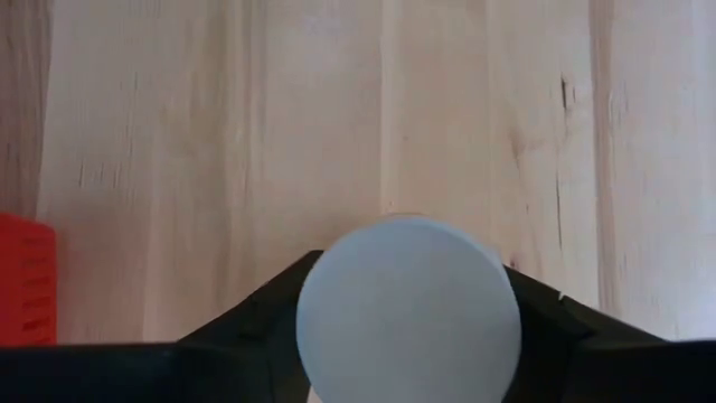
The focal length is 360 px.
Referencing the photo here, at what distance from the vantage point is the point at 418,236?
6.9 cm

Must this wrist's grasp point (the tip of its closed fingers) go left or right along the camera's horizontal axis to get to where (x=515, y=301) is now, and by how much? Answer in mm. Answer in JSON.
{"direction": "right", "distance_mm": 18}

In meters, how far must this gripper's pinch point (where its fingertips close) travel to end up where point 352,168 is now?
0.050

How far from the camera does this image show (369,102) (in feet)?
0.483

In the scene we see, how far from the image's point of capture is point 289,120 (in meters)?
0.146

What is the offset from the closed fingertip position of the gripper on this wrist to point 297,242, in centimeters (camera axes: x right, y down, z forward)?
(-3.7, -0.3, 3.3)

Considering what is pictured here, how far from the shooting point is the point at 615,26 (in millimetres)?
152

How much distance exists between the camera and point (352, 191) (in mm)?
144

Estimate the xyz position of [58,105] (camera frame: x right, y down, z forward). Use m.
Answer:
(-0.123, -0.039, 0.144)

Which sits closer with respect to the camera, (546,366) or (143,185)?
(546,366)

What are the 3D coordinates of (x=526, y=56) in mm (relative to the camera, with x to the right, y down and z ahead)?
(67, -61, 150)

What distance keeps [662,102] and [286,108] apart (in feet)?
0.510

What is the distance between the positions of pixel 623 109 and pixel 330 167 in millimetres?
124

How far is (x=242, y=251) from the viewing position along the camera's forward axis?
14.1 cm

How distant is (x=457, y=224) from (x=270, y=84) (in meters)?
0.094

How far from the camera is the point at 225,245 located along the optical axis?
0.141 m

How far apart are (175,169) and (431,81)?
109 mm

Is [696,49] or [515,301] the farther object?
[696,49]

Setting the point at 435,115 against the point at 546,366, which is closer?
the point at 546,366

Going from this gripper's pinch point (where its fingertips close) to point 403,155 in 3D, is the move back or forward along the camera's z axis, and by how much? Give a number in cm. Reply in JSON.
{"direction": "forward", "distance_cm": 3.7}

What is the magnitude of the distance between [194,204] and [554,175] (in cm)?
14.4

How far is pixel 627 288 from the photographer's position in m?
0.143

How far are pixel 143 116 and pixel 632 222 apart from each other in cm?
20.2

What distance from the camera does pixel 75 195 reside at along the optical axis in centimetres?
14.2

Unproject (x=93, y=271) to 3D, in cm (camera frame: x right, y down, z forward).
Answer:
(-10.5, 2.7, 13.9)
